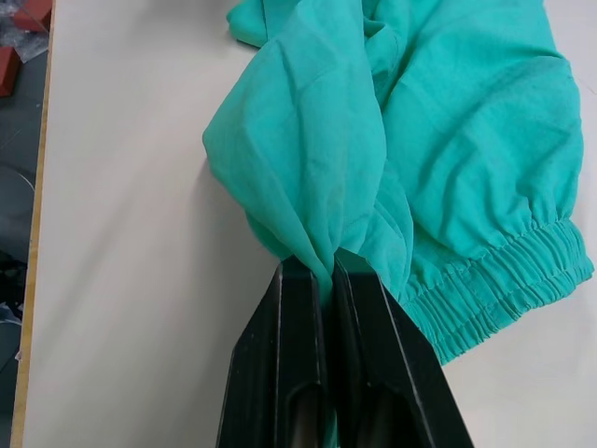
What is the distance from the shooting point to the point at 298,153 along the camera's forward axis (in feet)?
0.319

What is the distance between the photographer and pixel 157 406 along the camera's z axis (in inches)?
6.50

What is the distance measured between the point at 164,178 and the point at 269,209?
0.526 ft

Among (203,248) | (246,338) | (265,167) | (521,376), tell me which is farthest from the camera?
(203,248)

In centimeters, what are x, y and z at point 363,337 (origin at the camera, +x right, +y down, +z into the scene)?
(1.1, 2.0, 6.3)

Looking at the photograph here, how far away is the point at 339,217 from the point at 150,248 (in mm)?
147

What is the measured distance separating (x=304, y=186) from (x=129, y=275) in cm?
14.5

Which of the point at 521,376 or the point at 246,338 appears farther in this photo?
the point at 521,376

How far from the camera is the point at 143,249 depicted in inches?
7.97

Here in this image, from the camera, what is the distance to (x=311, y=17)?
12.8 centimetres

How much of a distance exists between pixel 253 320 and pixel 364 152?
6.2 centimetres

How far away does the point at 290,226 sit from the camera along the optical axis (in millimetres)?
85

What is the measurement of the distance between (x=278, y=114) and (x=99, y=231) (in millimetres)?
160

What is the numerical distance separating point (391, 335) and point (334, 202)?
0.121 ft

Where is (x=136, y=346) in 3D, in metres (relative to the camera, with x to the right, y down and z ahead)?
(-0.080, 0.062, 0.178)

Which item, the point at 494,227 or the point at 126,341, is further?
the point at 126,341

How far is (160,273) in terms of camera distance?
195 mm

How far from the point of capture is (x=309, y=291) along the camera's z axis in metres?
0.071

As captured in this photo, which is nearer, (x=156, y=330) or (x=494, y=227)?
(x=494, y=227)

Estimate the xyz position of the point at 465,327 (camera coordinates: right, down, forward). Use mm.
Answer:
(58, 37, 124)

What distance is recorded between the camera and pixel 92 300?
0.649 feet

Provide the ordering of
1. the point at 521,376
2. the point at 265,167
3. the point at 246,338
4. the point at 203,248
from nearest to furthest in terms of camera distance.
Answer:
the point at 246,338
the point at 265,167
the point at 521,376
the point at 203,248

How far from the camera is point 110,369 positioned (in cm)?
18.1
